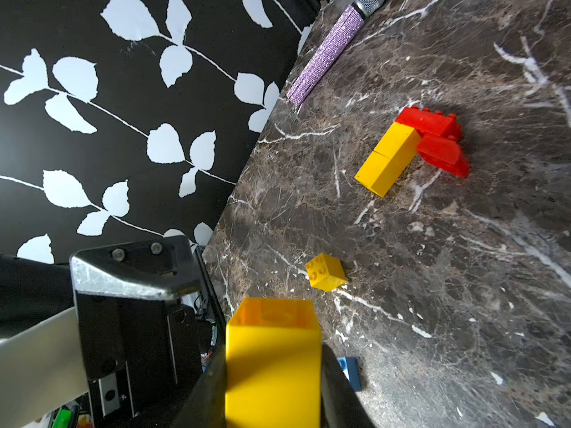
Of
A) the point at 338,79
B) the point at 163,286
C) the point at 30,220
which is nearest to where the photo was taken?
the point at 163,286

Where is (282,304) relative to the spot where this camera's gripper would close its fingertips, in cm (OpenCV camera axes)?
(0.5, -1.8, 0.6)

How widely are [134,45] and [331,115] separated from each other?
0.46 m

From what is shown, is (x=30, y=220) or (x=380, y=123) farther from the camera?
(x=30, y=220)

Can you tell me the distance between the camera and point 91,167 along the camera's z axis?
548 millimetres

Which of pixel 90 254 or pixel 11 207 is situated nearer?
pixel 90 254

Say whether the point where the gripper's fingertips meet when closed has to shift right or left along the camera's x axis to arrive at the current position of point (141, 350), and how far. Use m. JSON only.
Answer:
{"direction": "left", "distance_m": 0.089}

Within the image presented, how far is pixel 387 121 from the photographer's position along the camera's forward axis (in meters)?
0.36

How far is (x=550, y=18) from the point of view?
257 mm

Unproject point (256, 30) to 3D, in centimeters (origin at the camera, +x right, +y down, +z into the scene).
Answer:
(-7.7, -43.6, 62.1)

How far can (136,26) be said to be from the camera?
1.650 feet

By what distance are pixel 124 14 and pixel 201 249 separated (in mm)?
562

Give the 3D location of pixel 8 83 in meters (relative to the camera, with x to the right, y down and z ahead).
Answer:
(-0.542, -0.237, 0.436)

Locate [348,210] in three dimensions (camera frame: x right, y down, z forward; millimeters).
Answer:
(91, -4, 358)

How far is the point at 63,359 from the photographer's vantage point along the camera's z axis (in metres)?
0.12

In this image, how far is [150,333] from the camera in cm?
15.5

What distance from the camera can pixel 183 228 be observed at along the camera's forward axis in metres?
0.71

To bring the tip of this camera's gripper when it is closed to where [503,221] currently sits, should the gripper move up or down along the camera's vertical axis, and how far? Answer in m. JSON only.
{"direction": "up", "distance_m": 0.047}

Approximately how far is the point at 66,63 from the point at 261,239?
0.52 meters

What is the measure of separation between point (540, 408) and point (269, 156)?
1.738ft

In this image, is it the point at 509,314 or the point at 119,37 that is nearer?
the point at 509,314

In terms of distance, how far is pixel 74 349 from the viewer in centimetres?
12.0

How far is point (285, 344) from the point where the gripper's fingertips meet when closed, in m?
0.02

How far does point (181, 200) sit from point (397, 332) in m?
0.62

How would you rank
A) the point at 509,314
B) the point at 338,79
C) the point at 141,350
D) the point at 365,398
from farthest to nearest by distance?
1. the point at 338,79
2. the point at 365,398
3. the point at 509,314
4. the point at 141,350

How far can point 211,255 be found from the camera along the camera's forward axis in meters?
0.65

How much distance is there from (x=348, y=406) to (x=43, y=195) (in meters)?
0.75
